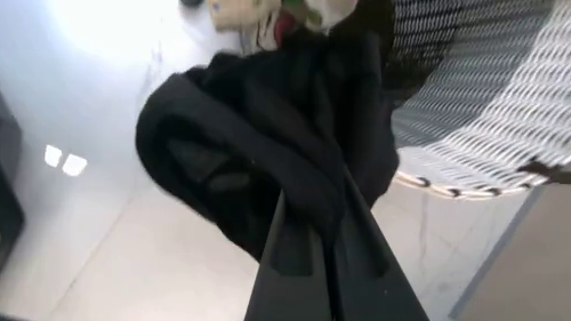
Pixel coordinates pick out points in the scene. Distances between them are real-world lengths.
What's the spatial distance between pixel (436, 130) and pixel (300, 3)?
0.362 m
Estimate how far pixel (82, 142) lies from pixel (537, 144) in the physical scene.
0.671 m
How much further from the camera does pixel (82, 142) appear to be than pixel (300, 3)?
0.403 m
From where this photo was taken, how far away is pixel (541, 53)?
0.520 m
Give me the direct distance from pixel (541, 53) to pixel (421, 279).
0.739 m
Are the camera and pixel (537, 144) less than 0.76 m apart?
yes
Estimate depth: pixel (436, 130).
0.526 m
